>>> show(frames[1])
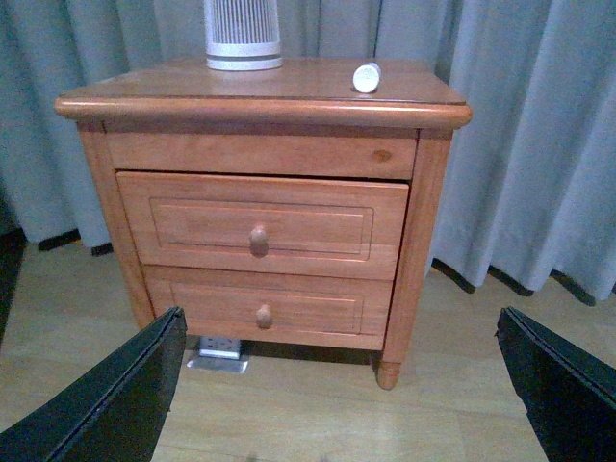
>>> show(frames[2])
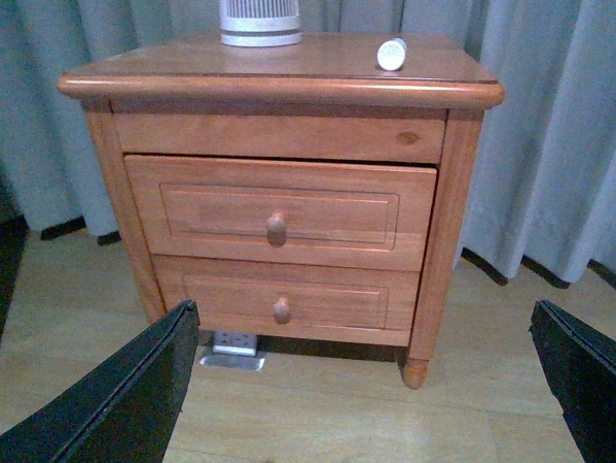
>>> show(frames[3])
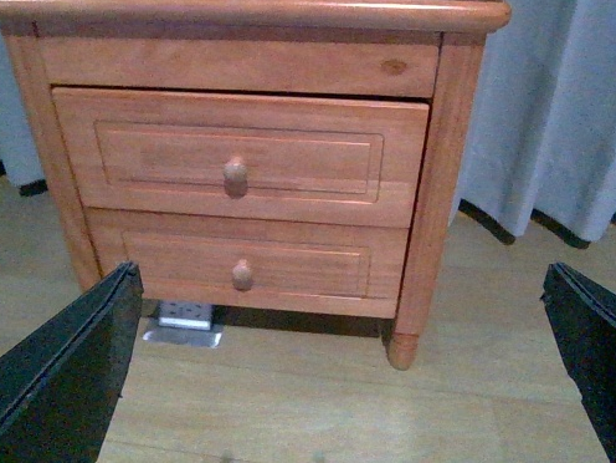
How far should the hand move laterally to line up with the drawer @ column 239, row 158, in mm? 71 left
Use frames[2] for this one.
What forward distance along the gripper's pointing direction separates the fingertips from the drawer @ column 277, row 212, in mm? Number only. 371
